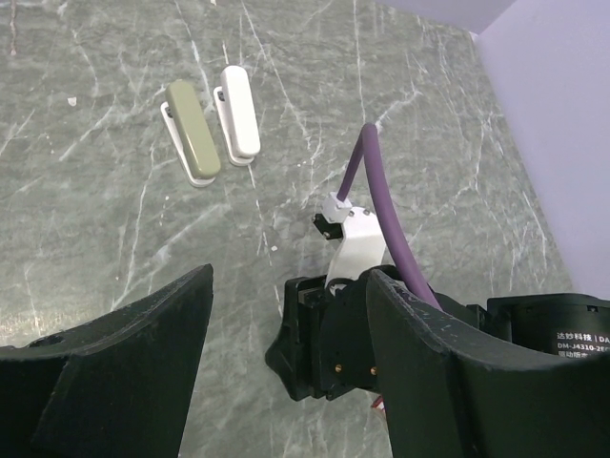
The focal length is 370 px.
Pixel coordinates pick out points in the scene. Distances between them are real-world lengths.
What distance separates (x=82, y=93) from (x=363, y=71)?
1.360 feet

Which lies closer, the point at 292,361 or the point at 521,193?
the point at 292,361

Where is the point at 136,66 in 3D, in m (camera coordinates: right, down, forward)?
(-0.191, -0.188, 0.422)

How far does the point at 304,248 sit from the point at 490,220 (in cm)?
37.2

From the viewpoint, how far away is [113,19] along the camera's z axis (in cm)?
42.8

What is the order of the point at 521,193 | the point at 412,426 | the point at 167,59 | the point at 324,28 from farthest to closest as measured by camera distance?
the point at 521,193, the point at 324,28, the point at 167,59, the point at 412,426

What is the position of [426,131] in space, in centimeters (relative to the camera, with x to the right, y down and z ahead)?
(20.9, -17.1, 63.3)

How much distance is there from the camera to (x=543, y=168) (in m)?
0.753

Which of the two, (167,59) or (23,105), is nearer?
(23,105)

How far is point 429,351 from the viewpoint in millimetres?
76

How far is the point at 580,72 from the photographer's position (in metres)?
0.683

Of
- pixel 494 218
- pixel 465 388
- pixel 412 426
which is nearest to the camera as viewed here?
pixel 465 388

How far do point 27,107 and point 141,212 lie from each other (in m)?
0.145

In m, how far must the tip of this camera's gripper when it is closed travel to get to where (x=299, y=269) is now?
0.286

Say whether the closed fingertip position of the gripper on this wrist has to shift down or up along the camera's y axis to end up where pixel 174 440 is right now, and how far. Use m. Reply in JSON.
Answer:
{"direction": "down", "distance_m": 0.043}

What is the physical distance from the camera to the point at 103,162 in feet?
1.216

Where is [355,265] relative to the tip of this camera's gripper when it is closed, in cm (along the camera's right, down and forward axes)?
(4.7, 1.0, 15.0)

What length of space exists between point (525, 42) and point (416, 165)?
43.4 centimetres

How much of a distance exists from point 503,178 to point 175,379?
2.414 feet

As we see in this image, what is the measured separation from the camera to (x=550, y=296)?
20.2cm

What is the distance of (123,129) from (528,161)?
0.753 meters

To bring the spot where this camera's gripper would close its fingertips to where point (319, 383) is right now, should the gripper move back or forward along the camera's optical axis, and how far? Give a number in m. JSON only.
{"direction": "forward", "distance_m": 0.142}

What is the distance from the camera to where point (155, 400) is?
0.303 feet

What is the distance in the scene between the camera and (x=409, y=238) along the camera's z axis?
20.97 inches

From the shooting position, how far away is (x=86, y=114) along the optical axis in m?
0.379

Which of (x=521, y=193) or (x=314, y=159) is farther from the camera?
(x=521, y=193)

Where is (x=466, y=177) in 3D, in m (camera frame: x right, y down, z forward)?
(0.282, -0.092, 0.643)
